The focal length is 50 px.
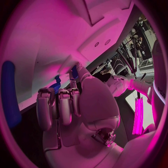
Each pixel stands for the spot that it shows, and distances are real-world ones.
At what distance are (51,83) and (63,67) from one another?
69mm

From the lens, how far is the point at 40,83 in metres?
0.087

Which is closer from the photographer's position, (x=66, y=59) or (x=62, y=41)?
(x=62, y=41)

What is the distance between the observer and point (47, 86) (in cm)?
12.6

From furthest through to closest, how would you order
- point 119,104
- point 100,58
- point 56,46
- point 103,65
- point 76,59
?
point 119,104 > point 103,65 > point 100,58 > point 76,59 > point 56,46

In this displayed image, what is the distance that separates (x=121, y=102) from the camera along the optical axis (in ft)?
5.878

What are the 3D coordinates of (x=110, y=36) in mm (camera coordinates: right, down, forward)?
(77, -103, 90)

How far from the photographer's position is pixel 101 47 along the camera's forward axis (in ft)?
0.389

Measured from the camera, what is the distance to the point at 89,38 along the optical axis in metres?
0.075

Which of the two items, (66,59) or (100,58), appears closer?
(66,59)

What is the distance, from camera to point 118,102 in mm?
1889

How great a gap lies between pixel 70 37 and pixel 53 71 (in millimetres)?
69

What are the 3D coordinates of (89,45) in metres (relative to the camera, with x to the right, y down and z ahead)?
(0.014, -0.064, 0.083)

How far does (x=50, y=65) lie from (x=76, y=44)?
0.057 metres

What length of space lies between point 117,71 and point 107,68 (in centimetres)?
53.9

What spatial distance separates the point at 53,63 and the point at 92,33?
8.6 cm

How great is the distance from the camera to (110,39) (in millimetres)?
103

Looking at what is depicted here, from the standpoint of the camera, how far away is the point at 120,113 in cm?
141.8

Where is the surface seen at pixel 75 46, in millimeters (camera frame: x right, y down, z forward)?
(-13, -57, 78)

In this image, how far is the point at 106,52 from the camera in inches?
10.03

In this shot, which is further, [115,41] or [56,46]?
[115,41]

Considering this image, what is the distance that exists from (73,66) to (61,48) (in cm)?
6.6

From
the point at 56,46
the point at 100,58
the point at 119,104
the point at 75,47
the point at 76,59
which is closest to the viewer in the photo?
the point at 56,46
